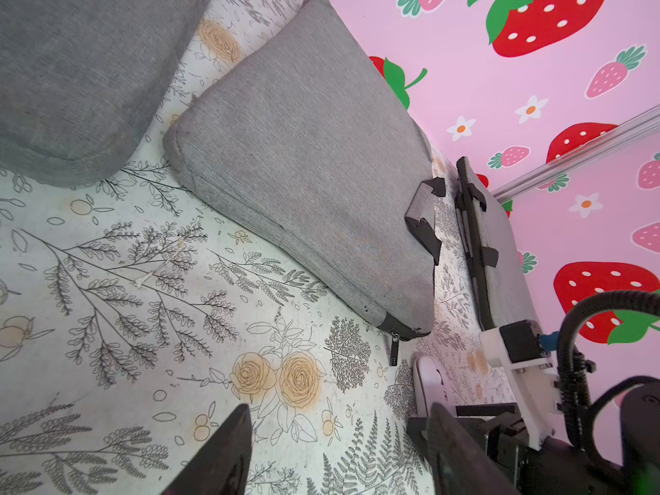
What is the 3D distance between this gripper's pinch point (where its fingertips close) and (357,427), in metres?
0.164

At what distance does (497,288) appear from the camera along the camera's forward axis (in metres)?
0.487

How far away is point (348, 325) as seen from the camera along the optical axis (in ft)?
0.868

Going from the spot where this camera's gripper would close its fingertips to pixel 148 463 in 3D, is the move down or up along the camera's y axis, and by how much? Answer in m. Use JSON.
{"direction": "down", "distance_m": 0.051}

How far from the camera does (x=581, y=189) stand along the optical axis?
668 mm

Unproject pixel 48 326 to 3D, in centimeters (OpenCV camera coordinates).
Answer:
(-13.6, 3.6, 14.0)

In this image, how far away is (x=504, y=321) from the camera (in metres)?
0.468

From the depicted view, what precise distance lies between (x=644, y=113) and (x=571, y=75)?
22.8cm

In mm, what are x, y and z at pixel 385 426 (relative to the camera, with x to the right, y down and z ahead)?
(52, 156, 249)

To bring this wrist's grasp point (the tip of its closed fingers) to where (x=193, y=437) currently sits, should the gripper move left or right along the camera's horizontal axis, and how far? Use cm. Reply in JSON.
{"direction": "left", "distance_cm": 8.3}

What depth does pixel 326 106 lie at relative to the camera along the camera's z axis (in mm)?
308

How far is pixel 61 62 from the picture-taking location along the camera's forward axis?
6.11 inches

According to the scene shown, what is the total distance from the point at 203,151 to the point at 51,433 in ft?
0.515

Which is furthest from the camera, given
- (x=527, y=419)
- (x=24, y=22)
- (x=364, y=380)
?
(x=364, y=380)

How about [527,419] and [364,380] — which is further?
[364,380]

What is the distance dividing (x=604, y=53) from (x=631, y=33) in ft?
0.129

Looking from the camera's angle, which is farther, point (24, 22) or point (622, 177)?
point (622, 177)

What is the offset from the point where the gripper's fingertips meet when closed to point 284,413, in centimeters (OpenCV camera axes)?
(-3.7, 5.8, 10.3)

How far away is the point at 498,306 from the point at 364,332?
12.94 inches

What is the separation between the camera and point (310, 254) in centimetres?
22.9

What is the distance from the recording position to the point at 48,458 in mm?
124

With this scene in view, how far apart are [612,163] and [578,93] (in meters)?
0.196

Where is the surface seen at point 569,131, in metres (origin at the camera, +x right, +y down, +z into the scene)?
(0.588, -0.265, 0.654)

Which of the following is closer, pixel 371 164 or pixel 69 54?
pixel 69 54

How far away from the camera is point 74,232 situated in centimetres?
16.0

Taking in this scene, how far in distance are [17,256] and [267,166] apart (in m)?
0.144

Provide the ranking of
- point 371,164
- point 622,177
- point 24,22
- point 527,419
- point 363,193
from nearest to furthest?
point 24,22
point 527,419
point 363,193
point 371,164
point 622,177
